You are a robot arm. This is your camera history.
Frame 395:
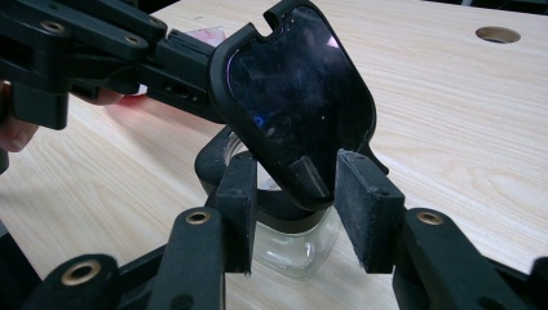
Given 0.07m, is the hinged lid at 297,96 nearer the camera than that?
no
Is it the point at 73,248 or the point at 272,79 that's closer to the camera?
point at 272,79
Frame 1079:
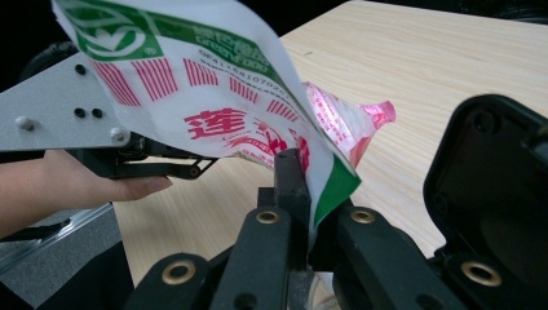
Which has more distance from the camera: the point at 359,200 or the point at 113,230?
point at 113,230
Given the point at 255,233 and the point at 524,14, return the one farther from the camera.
point at 524,14
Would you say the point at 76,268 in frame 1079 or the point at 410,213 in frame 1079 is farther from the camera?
point at 76,268 in frame 1079
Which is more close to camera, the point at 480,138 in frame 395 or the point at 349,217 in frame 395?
point at 349,217 in frame 395
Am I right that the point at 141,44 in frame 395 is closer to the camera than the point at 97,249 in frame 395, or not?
yes
